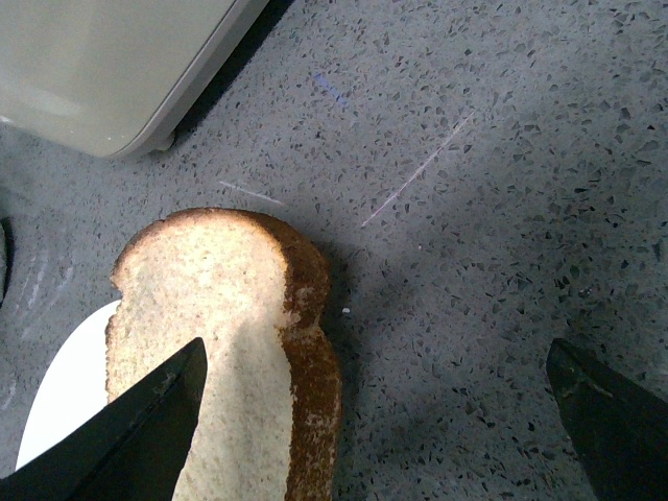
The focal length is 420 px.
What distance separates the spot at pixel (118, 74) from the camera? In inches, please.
6.1 inches
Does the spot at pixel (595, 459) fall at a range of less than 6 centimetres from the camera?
nope
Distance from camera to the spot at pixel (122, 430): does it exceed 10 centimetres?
nope
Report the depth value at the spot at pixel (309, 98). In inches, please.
6.4 inches
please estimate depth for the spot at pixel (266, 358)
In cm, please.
11.0 centimetres
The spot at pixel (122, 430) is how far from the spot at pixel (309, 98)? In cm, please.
13.2 centimetres
